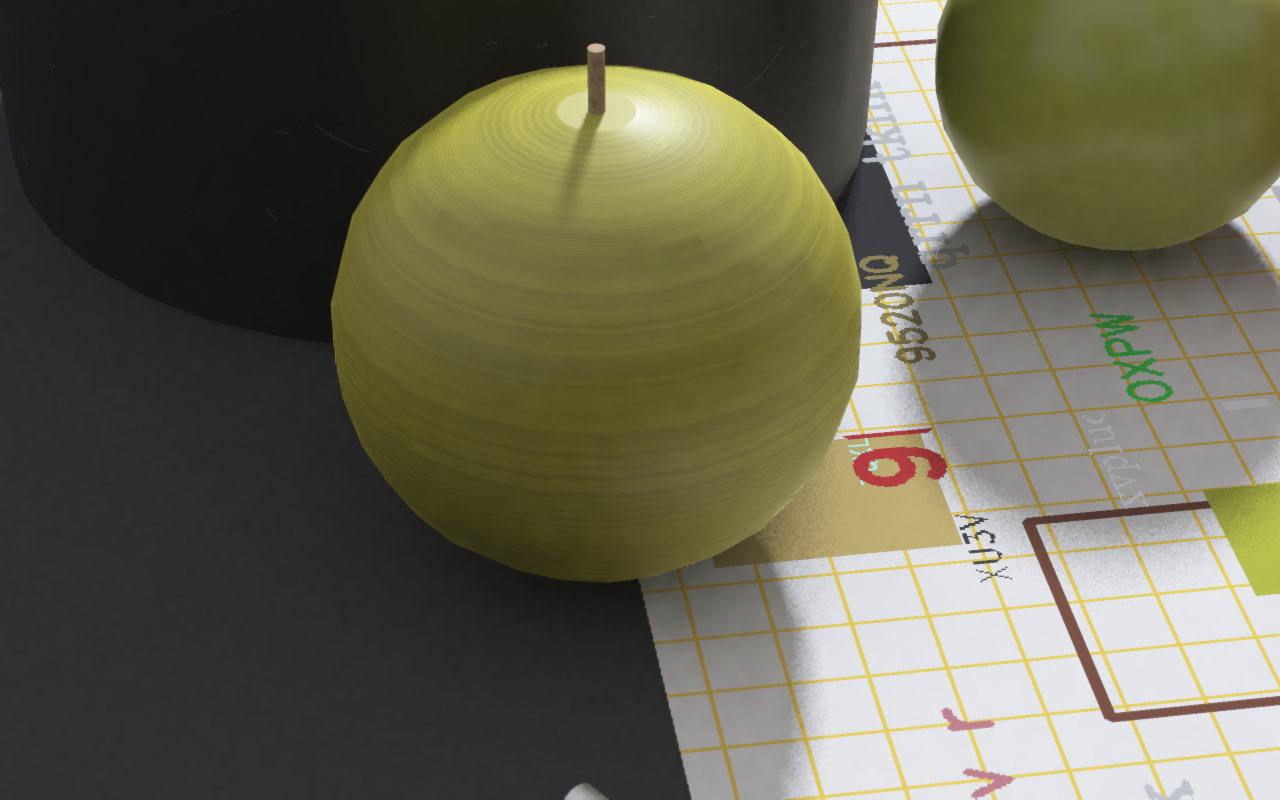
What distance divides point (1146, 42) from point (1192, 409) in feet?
0.20

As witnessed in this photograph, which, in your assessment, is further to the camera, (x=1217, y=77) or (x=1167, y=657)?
(x=1217, y=77)

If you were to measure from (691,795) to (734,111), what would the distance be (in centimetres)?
10.0

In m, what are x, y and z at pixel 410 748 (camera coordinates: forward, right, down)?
(0.405, -0.033, 0.050)

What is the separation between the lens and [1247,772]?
40.2cm

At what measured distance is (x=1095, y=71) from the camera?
1.544ft

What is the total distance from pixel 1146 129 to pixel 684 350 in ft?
0.39

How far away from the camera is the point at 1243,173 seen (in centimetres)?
48.1

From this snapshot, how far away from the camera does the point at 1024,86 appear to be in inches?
18.77

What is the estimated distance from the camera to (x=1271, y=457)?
0.46 metres

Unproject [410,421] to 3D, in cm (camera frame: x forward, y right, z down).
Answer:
(40.0, -3.2, 0.3)

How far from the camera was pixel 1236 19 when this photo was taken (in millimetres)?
472

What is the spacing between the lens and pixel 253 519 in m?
0.45

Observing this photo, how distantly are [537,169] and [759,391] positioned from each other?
0.04 m

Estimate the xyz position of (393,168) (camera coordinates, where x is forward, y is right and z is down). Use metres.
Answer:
(0.414, -0.036, -0.034)

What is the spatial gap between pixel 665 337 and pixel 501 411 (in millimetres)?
25

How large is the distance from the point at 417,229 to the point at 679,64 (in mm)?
82

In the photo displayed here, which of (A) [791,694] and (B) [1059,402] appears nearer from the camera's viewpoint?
(A) [791,694]

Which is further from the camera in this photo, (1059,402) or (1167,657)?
(1059,402)

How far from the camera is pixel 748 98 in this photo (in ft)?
1.57

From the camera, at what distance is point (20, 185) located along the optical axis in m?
0.53
